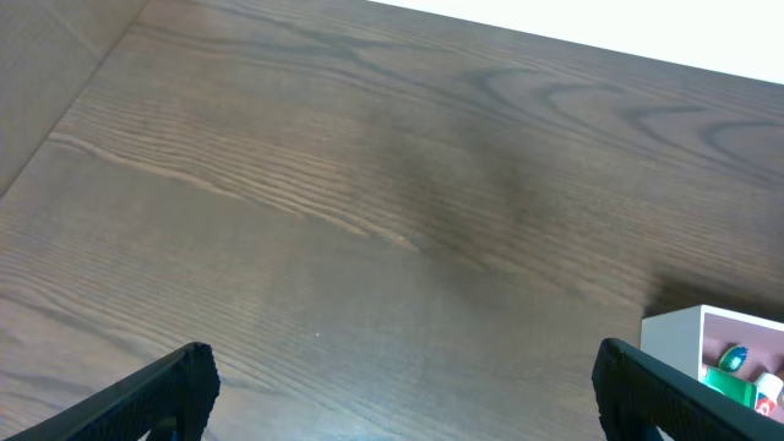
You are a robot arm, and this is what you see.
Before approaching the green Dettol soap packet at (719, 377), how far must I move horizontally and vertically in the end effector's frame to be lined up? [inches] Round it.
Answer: right by 12 in / down by 8 in
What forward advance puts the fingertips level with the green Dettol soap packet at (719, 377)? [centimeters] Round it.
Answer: ~19 cm
